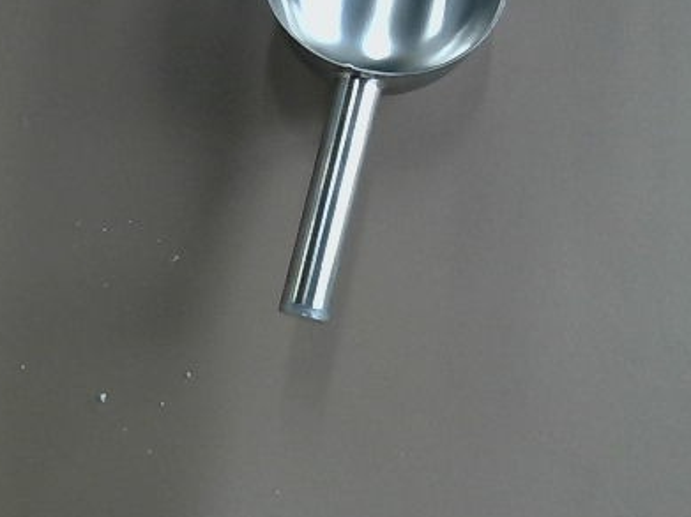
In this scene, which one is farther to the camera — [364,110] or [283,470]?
[283,470]

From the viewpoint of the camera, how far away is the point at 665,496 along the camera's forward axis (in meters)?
0.35

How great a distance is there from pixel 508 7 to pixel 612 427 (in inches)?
7.31

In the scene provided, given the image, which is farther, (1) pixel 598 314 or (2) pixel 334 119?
(1) pixel 598 314

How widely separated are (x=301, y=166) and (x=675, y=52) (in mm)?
171

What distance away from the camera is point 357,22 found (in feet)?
1.09

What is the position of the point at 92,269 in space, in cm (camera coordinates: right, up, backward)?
(-10.8, -0.5, -34.7)

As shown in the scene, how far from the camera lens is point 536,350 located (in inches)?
13.80

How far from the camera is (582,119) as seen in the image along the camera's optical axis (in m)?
0.36

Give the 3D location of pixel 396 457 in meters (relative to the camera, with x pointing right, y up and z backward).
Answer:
(0.021, -0.083, -0.347)

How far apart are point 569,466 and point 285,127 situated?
0.19 meters

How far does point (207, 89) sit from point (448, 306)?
140 mm

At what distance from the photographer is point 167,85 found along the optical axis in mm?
352

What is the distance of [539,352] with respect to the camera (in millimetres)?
351

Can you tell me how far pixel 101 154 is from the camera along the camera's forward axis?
35.0 cm

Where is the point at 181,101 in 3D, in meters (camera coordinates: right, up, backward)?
(-0.072, 0.069, -0.352)

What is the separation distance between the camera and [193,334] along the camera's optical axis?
0.35 metres

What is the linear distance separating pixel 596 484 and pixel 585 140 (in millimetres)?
145

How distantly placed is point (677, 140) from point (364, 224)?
140 mm

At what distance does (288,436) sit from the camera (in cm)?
34.6

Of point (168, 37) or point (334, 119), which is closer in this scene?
point (334, 119)
